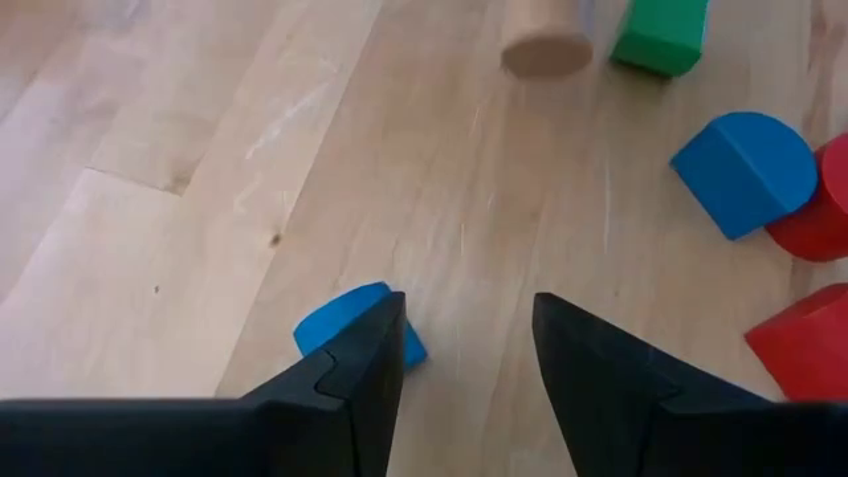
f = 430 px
How far above or below the gripper's pointing line does the blue rounded block @ (743,166) sit in the in-hand camera?
3.1 centimeters up
please estimate depth for the green block @ (660,37)
16.0 centimeters
What translation, sideways and vertical only, points the jaws at the green block @ (660,37)?
7.7 centimeters to the right and 7.3 centimeters up
Operator question: is the blue rounded block @ (743,166) to the gripper's left in this view? True or false?
false
How much farther forward along the tool axis is the blue rounded block @ (743,166) than the fingertips?
4.3 centimeters
